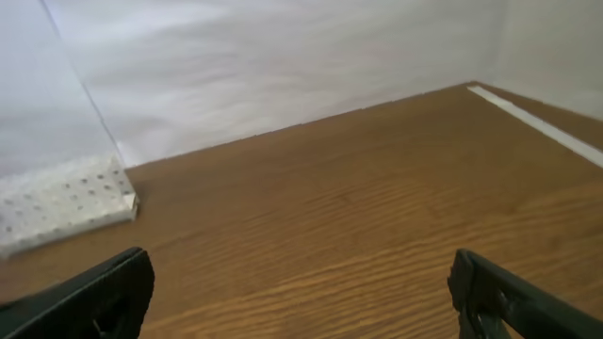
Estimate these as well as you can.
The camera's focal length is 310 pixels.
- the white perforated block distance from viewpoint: 16.5 inches
